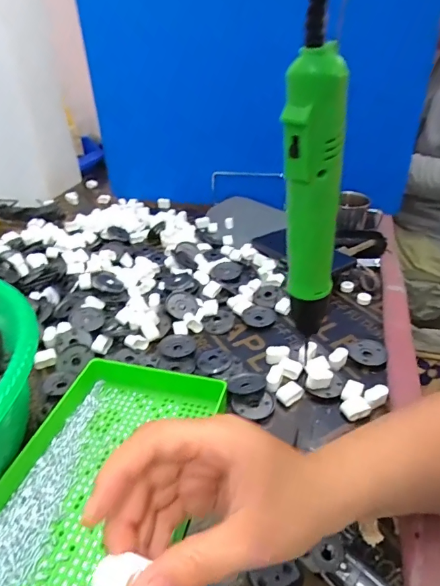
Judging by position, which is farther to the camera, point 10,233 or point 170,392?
point 10,233

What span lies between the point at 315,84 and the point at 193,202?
0.66 m

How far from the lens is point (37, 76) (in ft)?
2.89

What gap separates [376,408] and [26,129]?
905 mm

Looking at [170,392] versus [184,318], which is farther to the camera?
[184,318]

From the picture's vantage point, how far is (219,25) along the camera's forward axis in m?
0.39

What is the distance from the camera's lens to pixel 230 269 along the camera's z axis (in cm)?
61.1

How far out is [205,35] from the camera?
1.406ft

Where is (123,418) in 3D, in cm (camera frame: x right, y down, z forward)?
(-9.4, 12.2, 39.3)

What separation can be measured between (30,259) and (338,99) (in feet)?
1.69

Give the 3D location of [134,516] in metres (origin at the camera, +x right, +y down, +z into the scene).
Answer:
(-0.040, 0.105, 0.189)

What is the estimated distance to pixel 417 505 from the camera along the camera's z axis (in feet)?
0.91

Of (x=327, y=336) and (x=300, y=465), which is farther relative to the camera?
(x=327, y=336)

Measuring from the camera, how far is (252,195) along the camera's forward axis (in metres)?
0.79

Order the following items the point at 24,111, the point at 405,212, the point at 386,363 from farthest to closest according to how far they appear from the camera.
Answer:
the point at 405,212 > the point at 24,111 > the point at 386,363

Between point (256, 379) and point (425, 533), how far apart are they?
196 mm

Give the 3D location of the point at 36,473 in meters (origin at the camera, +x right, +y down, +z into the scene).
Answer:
(-0.154, 0.152, 0.337)

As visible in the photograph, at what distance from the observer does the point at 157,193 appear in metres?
0.86

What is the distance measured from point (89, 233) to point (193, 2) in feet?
1.35

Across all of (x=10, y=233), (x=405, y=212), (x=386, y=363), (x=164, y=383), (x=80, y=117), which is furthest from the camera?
(x=405, y=212)

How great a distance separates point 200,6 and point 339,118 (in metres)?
0.26

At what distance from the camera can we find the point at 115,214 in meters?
0.80

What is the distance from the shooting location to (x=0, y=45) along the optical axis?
796mm
